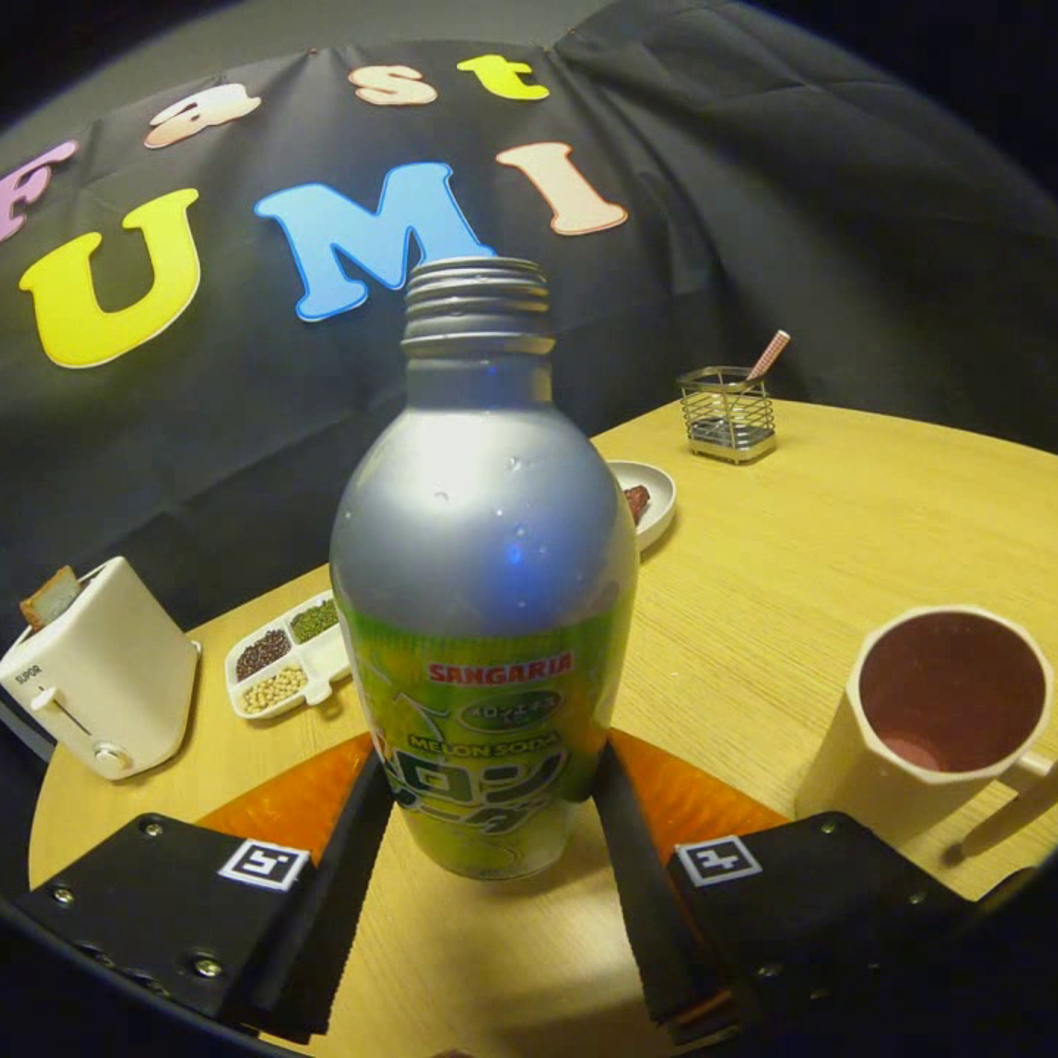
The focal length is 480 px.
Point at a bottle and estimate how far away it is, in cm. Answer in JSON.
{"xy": [484, 534], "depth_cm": 7.6}
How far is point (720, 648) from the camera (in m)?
0.271
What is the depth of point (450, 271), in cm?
7.5
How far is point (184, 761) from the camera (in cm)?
31.0
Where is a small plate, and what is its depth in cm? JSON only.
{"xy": [647, 475], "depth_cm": 46.7}
